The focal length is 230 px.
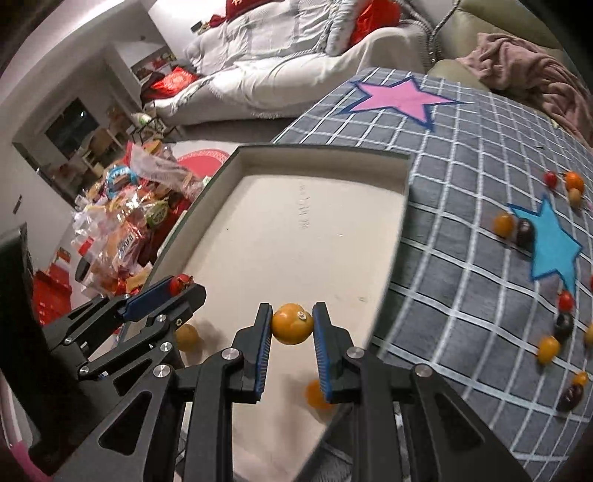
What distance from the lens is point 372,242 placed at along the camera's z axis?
18.1 cm

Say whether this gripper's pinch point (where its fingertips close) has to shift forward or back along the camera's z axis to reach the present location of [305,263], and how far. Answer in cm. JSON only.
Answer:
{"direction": "forward", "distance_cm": 6.2}

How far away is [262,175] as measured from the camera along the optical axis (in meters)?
0.270

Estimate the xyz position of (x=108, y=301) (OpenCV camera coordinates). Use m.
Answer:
(-0.138, 0.036, 0.129)

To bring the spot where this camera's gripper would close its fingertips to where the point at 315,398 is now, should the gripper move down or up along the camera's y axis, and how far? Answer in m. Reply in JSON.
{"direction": "down", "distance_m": 0.055}

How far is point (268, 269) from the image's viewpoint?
0.200m

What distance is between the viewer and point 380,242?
17.9 cm

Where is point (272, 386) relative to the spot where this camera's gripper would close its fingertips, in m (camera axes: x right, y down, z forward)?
(-0.015, 0.062, 0.019)

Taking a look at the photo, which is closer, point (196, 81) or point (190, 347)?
point (190, 347)

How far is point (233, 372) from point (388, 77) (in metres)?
0.550

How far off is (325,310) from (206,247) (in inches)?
6.85

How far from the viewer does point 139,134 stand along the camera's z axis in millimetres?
1706

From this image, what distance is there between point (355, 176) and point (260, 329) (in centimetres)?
18.6

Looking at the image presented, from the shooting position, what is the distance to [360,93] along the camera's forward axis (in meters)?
0.326

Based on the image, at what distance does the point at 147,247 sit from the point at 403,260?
56.5 centimetres

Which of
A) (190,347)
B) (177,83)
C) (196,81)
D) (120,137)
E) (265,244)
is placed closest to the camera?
(190,347)

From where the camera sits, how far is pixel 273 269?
19.8 centimetres

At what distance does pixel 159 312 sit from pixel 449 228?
235mm

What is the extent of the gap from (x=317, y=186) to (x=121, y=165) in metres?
0.840

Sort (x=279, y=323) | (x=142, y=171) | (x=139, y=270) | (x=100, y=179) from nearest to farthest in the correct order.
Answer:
(x=279, y=323)
(x=142, y=171)
(x=139, y=270)
(x=100, y=179)

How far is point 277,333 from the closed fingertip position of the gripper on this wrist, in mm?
26

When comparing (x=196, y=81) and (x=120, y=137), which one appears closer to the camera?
(x=196, y=81)

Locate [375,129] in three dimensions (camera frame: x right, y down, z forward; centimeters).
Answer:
(11.5, -16.9, 26.1)

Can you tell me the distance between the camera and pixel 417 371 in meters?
0.062

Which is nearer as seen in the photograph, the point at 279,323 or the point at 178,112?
the point at 279,323

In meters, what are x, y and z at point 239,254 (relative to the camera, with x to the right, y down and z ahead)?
(-0.050, 0.001, 0.219)

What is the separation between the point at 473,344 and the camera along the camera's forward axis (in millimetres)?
115
